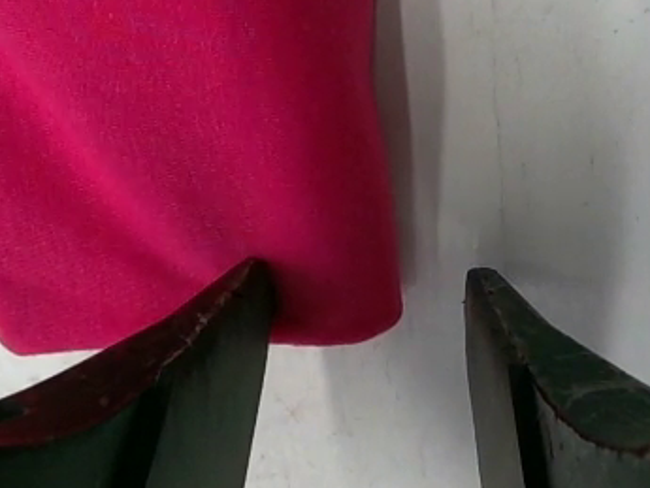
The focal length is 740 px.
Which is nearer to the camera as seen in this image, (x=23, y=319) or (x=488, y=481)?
(x=488, y=481)

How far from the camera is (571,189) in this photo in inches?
5.46

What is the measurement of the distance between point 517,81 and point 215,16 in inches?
2.17

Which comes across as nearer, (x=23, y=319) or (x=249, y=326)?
(x=249, y=326)

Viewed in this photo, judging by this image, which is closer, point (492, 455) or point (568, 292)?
point (492, 455)

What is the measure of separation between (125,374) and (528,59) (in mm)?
86

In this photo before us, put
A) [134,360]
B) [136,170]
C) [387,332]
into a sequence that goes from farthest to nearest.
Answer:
[387,332] > [136,170] > [134,360]

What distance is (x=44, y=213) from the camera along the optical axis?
160mm

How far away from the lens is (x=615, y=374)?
0.296 feet

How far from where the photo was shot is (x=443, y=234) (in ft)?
0.500

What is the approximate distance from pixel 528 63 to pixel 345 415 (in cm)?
9.9

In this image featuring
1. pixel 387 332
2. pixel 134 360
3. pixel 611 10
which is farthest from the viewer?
pixel 387 332

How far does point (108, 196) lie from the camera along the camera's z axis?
0.512 feet

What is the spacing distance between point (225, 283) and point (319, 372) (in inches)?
2.07

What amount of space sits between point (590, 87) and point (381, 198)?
0.147ft

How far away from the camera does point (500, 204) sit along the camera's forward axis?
0.145m

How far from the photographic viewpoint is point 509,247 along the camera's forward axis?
0.489 feet

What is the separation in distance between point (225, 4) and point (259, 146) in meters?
0.026

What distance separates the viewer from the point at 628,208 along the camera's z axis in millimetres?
137

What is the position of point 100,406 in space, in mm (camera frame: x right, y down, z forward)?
(-24, 18, 84)

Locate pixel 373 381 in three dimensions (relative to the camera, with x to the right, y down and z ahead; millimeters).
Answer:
(12, 33, 178)

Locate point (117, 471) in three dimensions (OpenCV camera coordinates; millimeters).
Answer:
(-20, 22, 76)

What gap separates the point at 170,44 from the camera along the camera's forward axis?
0.135 meters
